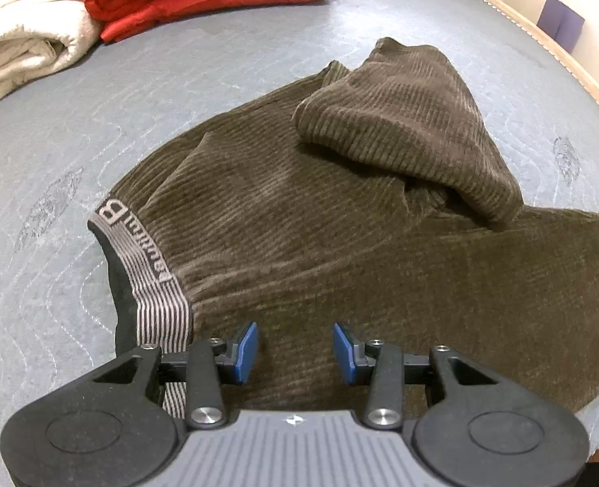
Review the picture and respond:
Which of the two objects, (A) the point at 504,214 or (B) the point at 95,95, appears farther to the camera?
(B) the point at 95,95

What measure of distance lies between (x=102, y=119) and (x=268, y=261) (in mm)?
361

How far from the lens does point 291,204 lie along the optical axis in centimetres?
26.3

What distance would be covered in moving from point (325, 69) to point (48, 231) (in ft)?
1.388

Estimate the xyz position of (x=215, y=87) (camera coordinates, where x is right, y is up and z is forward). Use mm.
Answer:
(-119, 221, 375)

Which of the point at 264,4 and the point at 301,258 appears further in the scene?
the point at 264,4

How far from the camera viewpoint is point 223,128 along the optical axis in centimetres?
31.9

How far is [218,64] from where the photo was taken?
406 mm

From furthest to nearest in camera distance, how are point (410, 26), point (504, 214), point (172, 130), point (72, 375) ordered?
point (410, 26) → point (172, 130) → point (504, 214) → point (72, 375)

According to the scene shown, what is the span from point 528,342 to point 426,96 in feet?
0.956

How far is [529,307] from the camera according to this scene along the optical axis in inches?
8.84

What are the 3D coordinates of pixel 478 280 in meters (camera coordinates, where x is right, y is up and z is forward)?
(0.161, -0.031, 0.236)

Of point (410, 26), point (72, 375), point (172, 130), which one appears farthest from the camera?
point (410, 26)

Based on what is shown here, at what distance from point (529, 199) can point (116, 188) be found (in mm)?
479

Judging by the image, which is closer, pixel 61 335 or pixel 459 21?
pixel 61 335

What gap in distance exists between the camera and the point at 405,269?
238mm

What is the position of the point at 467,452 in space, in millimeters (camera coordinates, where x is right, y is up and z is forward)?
(34, -42, 43)

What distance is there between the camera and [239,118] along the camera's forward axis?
0.328 metres

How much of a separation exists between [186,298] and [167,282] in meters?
0.023

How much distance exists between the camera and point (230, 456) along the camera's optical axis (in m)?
0.047

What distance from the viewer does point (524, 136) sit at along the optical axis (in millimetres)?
361

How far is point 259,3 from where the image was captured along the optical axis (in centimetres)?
52.3

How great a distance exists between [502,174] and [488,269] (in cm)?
10.7
